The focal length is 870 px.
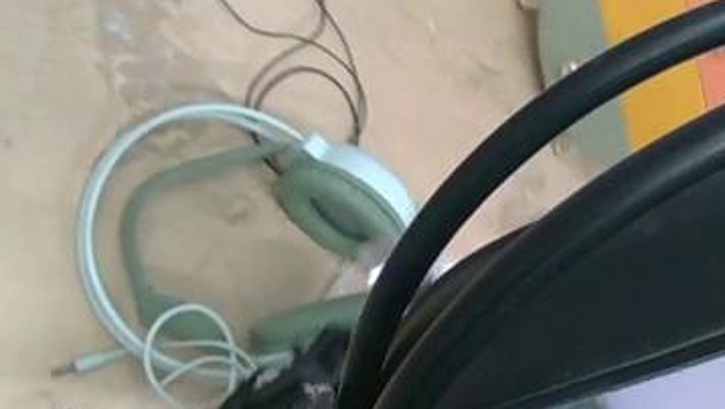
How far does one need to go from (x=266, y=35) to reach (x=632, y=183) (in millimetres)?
599

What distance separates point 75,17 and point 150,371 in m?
0.233

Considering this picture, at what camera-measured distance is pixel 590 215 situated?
0.100 m

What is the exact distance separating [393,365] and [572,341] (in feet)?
0.088

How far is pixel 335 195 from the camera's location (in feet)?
1.976

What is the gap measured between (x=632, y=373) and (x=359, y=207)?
0.503 meters

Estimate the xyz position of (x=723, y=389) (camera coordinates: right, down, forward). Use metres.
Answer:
(0.368, 0.188, 0.847)

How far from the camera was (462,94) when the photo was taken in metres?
0.814

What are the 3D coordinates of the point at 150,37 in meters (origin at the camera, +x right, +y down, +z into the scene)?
(-0.142, -0.112, 0.613)

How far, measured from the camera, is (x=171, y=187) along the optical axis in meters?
0.612

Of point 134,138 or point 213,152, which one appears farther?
point 213,152

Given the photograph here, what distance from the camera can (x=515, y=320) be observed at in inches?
4.20

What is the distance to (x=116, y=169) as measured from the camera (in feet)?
1.929

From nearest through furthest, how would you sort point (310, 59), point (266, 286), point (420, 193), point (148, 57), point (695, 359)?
point (695, 359), point (148, 57), point (266, 286), point (310, 59), point (420, 193)

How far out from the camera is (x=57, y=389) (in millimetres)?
547

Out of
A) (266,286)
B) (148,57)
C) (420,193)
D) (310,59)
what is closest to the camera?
(148,57)

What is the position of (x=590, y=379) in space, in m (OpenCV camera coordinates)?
(0.027, 0.021, 0.100)

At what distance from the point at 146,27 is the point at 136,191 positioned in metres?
0.113

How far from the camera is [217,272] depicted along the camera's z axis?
0.629 meters

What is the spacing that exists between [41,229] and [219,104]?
158 millimetres

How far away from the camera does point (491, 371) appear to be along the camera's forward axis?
0.105m

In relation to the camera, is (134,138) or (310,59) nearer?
(134,138)

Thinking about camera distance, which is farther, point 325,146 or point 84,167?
point 325,146
